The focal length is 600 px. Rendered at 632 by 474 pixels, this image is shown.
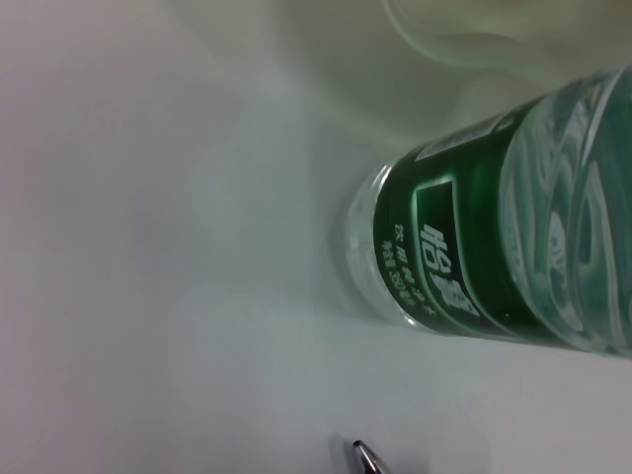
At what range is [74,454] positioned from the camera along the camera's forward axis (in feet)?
0.533

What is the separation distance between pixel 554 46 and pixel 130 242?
6.81 inches

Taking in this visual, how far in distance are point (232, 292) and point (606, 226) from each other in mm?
110

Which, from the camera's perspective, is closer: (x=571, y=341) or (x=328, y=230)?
(x=571, y=341)

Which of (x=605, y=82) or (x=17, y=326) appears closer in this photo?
(x=605, y=82)

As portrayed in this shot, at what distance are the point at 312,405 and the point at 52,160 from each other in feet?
0.342

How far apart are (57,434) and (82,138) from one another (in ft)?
0.265

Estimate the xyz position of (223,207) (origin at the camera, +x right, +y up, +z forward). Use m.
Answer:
(-0.026, 0.010, 0.183)

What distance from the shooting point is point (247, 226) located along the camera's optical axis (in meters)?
0.185

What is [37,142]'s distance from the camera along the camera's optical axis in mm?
166

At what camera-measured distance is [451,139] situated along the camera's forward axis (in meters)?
0.151

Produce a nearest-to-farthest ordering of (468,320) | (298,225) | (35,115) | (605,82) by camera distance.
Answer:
(605,82)
(468,320)
(35,115)
(298,225)

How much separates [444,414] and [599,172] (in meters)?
0.124

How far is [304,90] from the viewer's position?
19.5 centimetres

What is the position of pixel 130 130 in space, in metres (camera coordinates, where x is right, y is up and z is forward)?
(-0.052, 0.032, 0.175)

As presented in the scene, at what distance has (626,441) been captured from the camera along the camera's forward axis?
9.09 inches

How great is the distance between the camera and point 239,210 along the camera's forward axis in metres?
0.184

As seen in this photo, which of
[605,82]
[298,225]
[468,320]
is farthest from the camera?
[298,225]

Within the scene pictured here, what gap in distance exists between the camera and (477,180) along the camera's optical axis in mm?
127

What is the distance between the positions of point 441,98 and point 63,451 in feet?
0.535

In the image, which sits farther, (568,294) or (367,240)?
(367,240)

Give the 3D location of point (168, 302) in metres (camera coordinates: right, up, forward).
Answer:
(-0.041, -0.018, 0.175)

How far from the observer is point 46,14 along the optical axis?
0.169 meters
